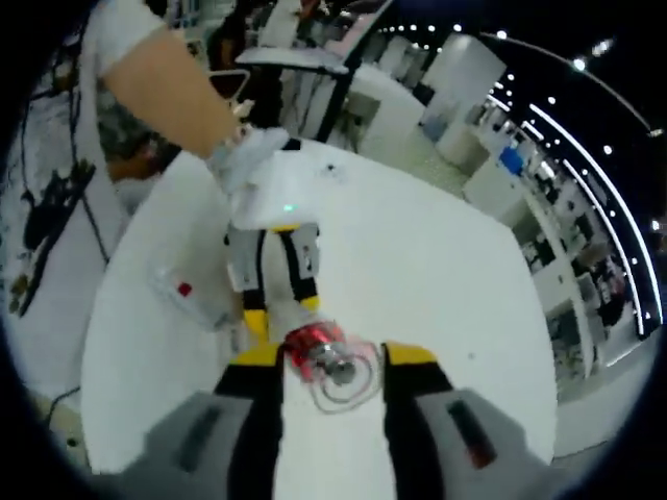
Determine whether pixel (198, 202) or pixel (463, 155) is closer to the camera.
1. pixel (198, 202)
2. pixel (463, 155)
1.
Which object, pixel (187, 191) or pixel (242, 284), has more distance to the camera?
1. pixel (242, 284)
2. pixel (187, 191)
2.
I'd like the distance from the camera to pixel (439, 196).
1. 354 mm
2. 578 mm
2.
Camera-to-pixel (431, 110) range?
1. 860 mm
2. 3108 mm
3. 1635 mm
2.
